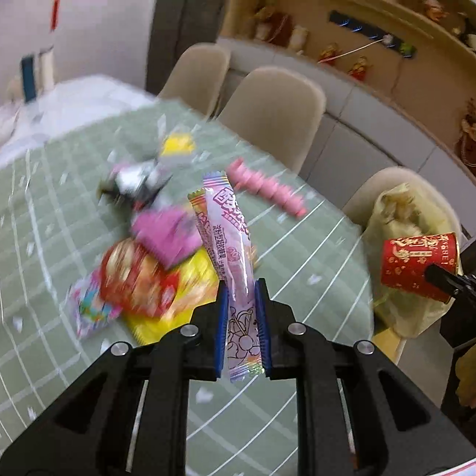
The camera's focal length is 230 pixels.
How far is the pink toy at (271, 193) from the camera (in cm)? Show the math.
Real span ≈ 14.2 cm
Opposite edges: (227, 167), (304, 213)
Span in pixels = √((304 - 227)² + (213 - 167)²) = 90 px
Distance from the camera = focal length × real span / span in pixels = 230 × 14.2 / 90 = 36.3 cm
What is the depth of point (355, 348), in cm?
6.2
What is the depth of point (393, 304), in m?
0.310
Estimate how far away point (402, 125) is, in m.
0.645
